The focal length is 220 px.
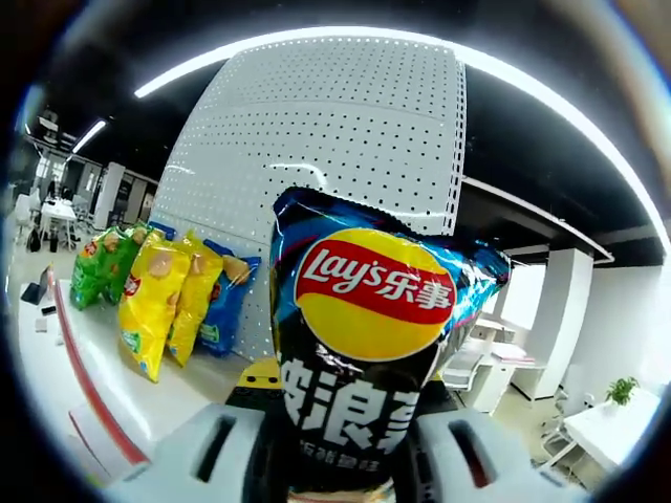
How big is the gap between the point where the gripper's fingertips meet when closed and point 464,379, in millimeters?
2589

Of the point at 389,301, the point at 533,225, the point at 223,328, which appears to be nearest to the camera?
the point at 389,301

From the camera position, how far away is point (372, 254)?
75mm

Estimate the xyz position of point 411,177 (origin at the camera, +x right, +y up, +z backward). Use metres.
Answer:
(0.104, 0.117, -0.324)

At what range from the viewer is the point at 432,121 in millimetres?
323

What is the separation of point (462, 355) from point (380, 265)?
8.062ft

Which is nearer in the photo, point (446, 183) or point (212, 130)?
point (446, 183)

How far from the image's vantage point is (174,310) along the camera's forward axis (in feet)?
0.765

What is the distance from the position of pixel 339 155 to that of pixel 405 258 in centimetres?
31.9

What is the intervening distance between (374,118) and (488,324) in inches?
226.89

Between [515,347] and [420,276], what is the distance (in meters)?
4.079

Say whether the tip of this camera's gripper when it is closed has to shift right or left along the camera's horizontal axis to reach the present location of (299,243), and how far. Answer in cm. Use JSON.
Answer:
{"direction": "left", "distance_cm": 2.8}

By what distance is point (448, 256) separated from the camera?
8.1 cm

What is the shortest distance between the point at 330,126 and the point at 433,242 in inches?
13.89

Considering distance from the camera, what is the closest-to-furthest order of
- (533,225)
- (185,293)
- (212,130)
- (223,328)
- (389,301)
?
(389,301), (185,293), (223,328), (212,130), (533,225)

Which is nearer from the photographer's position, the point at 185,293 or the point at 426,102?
the point at 185,293

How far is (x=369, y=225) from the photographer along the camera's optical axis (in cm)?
8.9

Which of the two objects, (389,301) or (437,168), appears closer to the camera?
(389,301)

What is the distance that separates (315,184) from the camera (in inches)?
13.74

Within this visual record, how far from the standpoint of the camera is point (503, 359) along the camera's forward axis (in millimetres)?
2001

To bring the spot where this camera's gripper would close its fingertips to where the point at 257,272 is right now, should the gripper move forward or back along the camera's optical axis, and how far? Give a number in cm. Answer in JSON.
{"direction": "forward", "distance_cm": 22.1}

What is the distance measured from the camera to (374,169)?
335 mm

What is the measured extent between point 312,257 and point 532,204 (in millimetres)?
3004

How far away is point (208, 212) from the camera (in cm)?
38.2

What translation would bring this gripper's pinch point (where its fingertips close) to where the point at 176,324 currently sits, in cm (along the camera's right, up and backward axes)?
(-25.2, -4.8, -10.8)

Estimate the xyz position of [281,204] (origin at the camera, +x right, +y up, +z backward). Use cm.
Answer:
(-2.9, 2.2, -9.7)

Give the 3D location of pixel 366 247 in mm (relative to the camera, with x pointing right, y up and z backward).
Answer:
(7, 1, -77)
